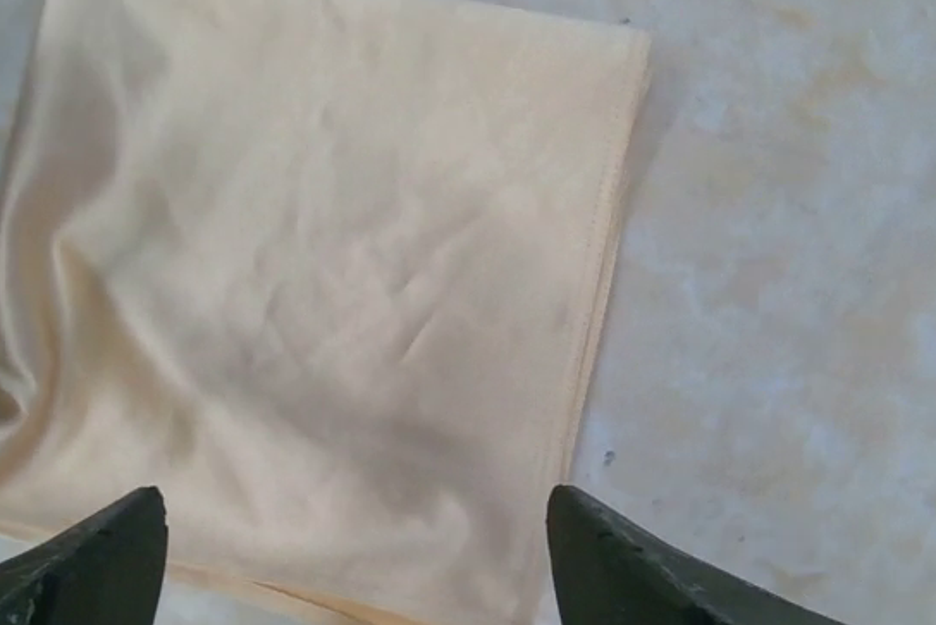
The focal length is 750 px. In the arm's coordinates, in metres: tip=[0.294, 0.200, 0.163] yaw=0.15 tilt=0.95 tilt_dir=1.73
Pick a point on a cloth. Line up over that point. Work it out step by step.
Cloth: at (308, 228)
Going straight down, the gripper lands at: (366, 477)
Error right in the image ≈ -0.025 m
Error up in the image ≈ 0.101 m
Image right, in the arm's axes = (cos(yaw), sin(yaw)) = (cos(0.15), sin(0.15)) = (0.989, 0.149)
Image up, in the arm's axes = (-sin(yaw), cos(yaw)) = (-0.149, 0.989)
Move = error right · image right + error up · image up = -0.025 · (0.989, 0.149) + 0.101 · (-0.149, 0.989) = (-0.040, 0.096) m
Target = tip + move = (0.294, 0.200) + (-0.040, 0.096) = (0.254, 0.296) m
Length of the move = √((-0.040)² + 0.096²) = 0.104 m
Lined up before the move (within 0.02 m)? 0.104 ≥ 0.02, so no
